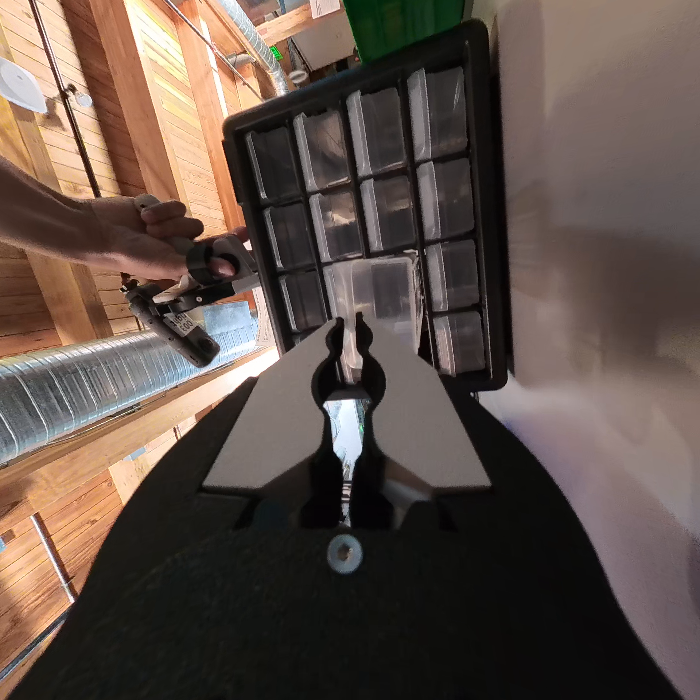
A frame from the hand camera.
Tell me how far into the scene the point at (506, 222) sits, measured from the camera. I need it in feet. Reply in plain English. Roughly 0.7 ft from the viewpoint.
Determine whether the point at (28, 149) is positioned farther from the camera than the point at (121, 638). Yes
What depth would a depth sensor at the camera report for the point at (29, 343), in feet? Reply in plain English. Somewhere near 6.8 ft.
Let me know the depth of the point at (268, 411). I need it in feet. Reply in plain English. 0.3 ft from the camera.
I need to know which is nearer the camera, the point at (214, 152) or the point at (181, 385). Reply in plain English. The point at (181, 385), it seems.
